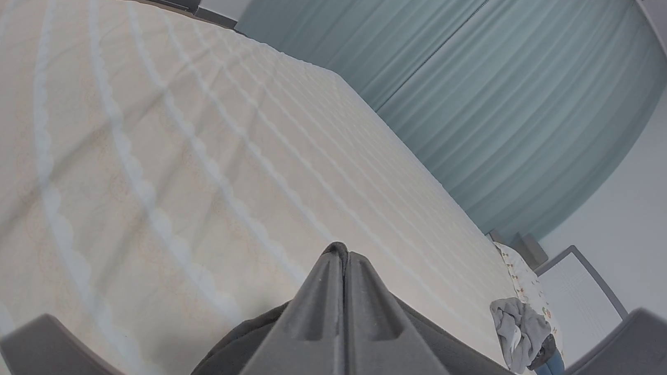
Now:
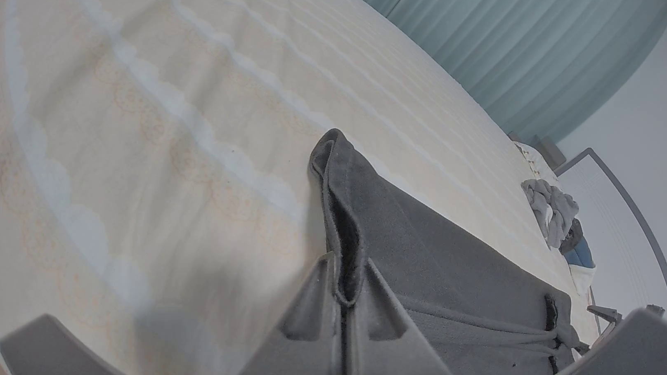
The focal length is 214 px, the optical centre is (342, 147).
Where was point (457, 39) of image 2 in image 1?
[444, 137]
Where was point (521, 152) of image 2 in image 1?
[501, 255]
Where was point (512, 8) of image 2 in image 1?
[500, 109]
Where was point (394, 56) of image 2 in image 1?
[365, 173]
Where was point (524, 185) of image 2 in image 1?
[493, 306]
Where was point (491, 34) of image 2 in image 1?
[478, 134]
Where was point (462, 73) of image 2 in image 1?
[447, 171]
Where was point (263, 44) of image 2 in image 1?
[192, 193]
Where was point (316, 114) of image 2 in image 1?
[222, 293]
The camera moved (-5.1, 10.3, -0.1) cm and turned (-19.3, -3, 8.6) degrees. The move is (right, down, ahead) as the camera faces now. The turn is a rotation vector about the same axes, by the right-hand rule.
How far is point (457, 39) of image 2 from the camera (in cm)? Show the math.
Match in image 1: (444, 137)
Lens distortion: too large to triangulate
Depth by eye ≈ 123.9 cm
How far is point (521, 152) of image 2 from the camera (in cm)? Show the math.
Match in image 1: (501, 255)
Lens distortion: too large to triangulate
Depth by eye ≈ 114.3 cm
